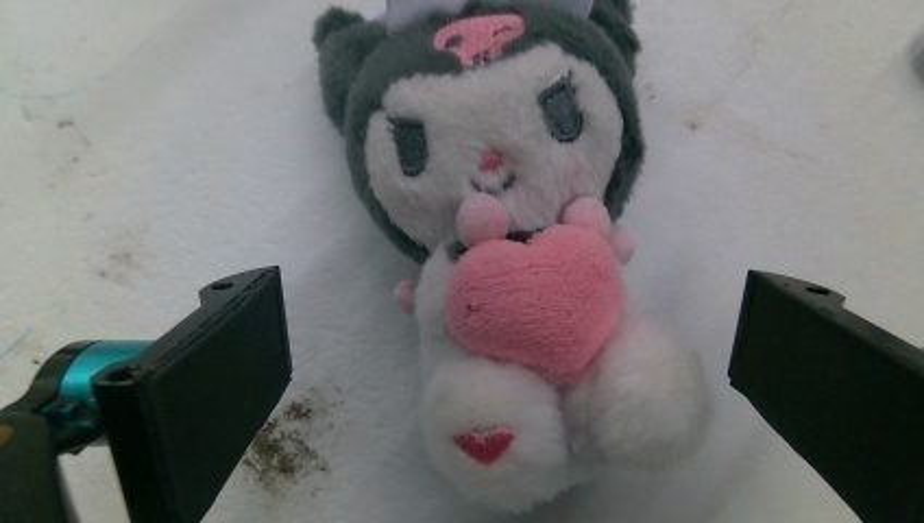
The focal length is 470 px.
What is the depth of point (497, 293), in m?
0.072
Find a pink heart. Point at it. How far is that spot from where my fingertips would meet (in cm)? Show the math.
Where the fingertips would meet: at (502, 292), depth: about 11.4 cm
Pink heart: at (506, 271), depth: about 7.4 cm
Ahead = object depth - fingertip depth = 7.4 - 11.4 = -4.0 cm
Right of the fingertips: about -0.3 cm
Down from the fingertips: about -0.6 cm
Total distance = sqrt(ahead^2 + right^2 + down^2) = sqrt((-4.0)^2 + (-0.3)^2 + (-0.6)^2) = 4.1 cm
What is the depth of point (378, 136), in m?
0.093
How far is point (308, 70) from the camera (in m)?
0.152
